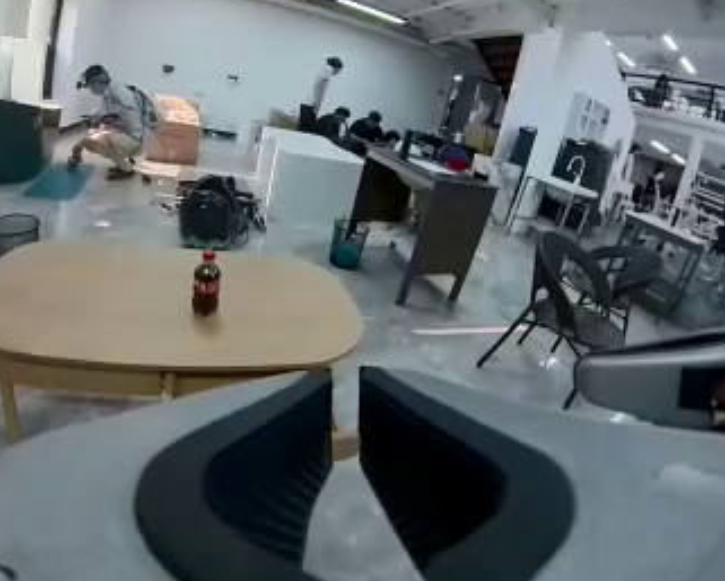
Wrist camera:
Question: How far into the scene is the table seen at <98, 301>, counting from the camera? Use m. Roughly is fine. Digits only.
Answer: 0.7

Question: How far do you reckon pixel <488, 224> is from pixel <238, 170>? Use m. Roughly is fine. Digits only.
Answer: 3.1

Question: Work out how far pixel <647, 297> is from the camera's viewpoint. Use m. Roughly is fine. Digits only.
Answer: 2.8

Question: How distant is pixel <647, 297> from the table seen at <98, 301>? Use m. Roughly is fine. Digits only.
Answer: 3.9

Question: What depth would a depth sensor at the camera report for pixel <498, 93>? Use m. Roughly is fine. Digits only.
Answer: 4.9

